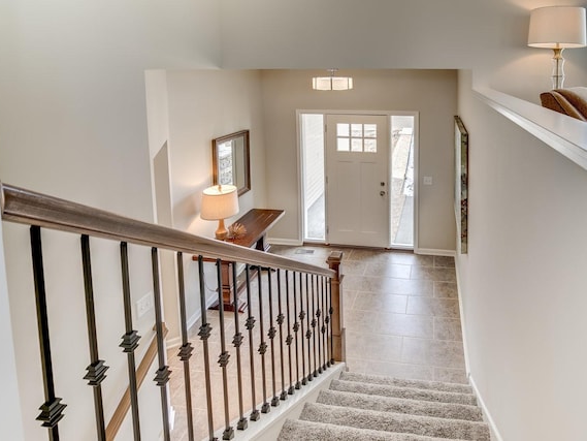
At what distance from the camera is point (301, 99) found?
26.8ft

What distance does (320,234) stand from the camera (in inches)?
347

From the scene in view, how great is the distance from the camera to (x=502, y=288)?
9.47 ft

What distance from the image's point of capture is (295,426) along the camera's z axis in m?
2.83

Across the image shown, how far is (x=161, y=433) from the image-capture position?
3.93 metres

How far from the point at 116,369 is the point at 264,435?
0.96 meters

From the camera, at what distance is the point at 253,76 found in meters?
7.82

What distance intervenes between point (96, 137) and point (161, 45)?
3.45 ft

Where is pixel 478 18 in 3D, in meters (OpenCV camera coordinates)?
(1.39, -1.53, 4.42)

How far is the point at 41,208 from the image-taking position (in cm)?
105

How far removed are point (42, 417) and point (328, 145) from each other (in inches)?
290

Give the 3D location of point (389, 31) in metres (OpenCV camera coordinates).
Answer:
(0.75, -1.47, 4.57)

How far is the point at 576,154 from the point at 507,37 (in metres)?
3.30

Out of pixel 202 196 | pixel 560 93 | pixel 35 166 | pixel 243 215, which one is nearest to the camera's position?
pixel 35 166

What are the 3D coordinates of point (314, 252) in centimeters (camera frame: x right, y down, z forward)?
(29, 45, 833)

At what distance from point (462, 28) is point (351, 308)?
10.6ft

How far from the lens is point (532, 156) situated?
2136mm

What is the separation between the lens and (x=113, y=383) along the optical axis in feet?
10.1

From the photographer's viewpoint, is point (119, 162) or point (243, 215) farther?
point (243, 215)

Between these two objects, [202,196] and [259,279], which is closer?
[259,279]

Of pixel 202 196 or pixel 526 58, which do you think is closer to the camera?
pixel 526 58

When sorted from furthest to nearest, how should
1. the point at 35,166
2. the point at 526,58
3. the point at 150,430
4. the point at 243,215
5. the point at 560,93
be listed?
the point at 243,215 > the point at 526,58 > the point at 150,430 > the point at 560,93 > the point at 35,166

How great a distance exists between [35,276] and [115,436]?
1.94 meters
